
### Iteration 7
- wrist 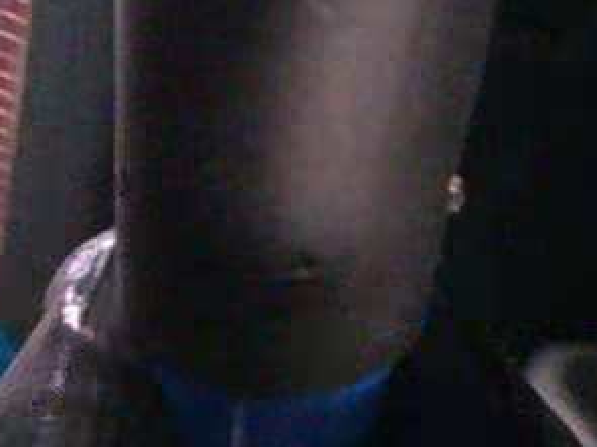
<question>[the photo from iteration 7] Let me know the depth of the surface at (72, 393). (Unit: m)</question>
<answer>0.059 m</answer>
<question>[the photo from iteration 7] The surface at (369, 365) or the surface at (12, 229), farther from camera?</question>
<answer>the surface at (12, 229)</answer>

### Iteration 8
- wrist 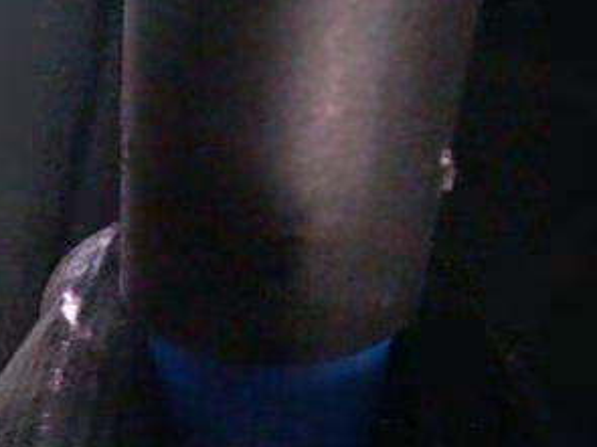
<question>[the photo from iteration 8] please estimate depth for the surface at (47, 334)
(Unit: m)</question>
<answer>0.069 m</answer>
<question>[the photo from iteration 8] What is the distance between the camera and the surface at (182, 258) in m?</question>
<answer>0.060 m</answer>
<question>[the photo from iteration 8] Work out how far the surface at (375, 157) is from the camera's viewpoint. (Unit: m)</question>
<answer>0.058 m</answer>
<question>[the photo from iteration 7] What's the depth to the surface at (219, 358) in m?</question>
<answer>0.063 m</answer>
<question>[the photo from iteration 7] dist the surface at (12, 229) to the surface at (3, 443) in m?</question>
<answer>0.808 m</answer>
